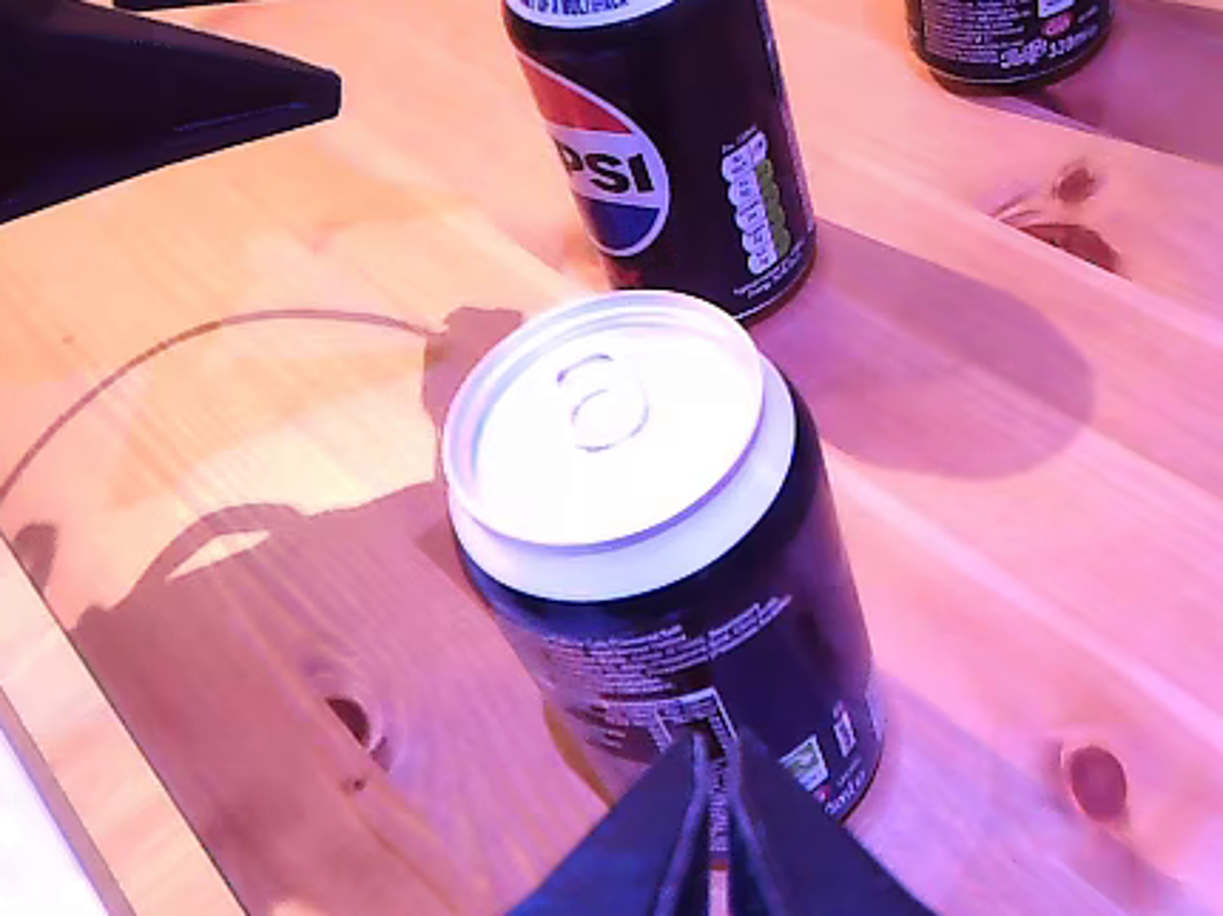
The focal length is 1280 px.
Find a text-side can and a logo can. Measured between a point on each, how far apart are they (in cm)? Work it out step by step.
Text-side can: pixel (652, 539), depth ≈ 19.4 cm
Logo can: pixel (652, 83), depth ≈ 31.1 cm
Gap across the image ≈ 10.6 cm
Depth gap = 31.1 − 19.4 = 11.7 cm
Total distance = √(gap across the image² + depth gap²) = √(10.6² + 11.7²) = 15.8 cm
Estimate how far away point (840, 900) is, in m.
0.094
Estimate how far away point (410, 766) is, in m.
0.312
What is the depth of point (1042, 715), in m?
0.281
